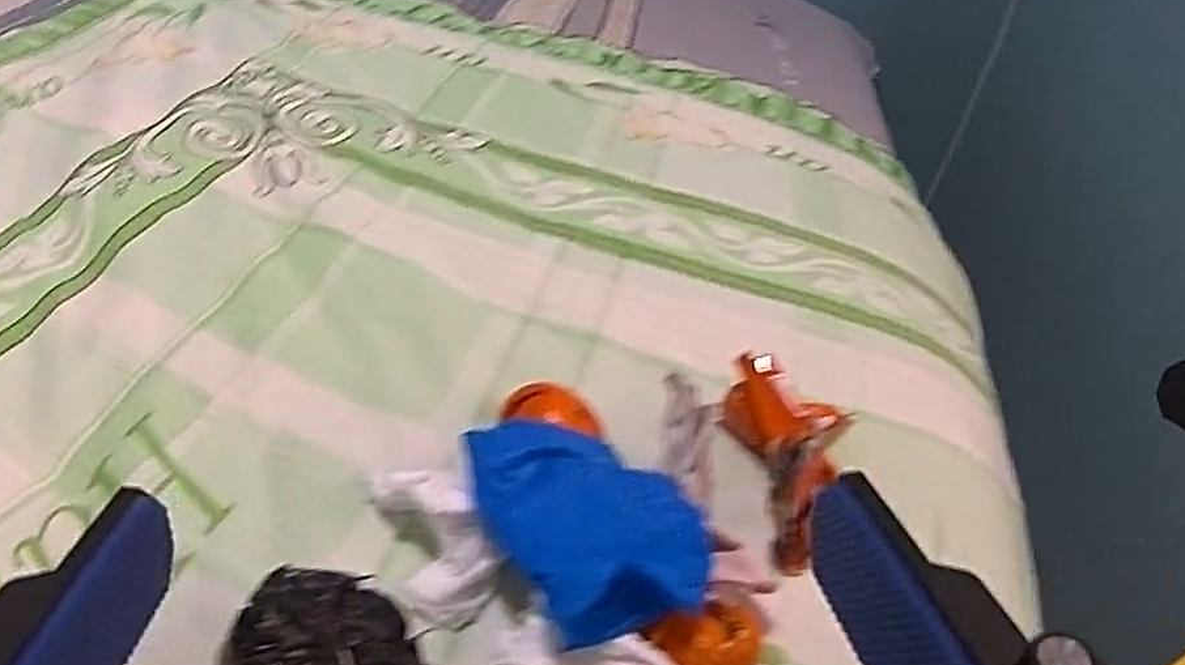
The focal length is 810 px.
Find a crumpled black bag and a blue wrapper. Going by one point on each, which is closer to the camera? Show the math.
Crumpled black bag: pixel (321, 653), depth ~ 24.3 cm
Blue wrapper: pixel (595, 536), depth ~ 30.6 cm
Comparison: 24.3 < 30.6
Answer: crumpled black bag
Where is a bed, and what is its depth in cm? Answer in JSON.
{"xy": [360, 216], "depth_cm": 56.5}
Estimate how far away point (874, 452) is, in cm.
42.8
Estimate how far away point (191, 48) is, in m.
0.743
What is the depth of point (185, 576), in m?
0.315
